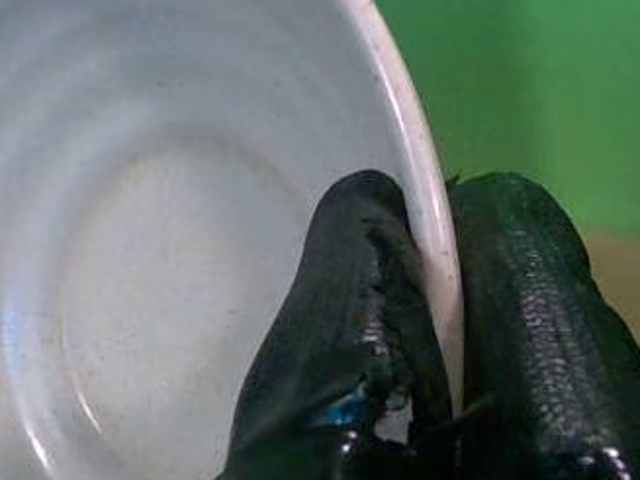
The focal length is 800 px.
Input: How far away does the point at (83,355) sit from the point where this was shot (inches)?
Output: The depth is 6.3in.
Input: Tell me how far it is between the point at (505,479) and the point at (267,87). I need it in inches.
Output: About 3.3in.
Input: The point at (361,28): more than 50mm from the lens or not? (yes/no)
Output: yes
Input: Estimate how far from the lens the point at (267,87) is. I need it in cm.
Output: Maybe 12.9cm.
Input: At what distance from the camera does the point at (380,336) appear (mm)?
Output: The depth is 68mm.
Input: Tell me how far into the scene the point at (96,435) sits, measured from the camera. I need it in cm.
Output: Maybe 15.7cm.
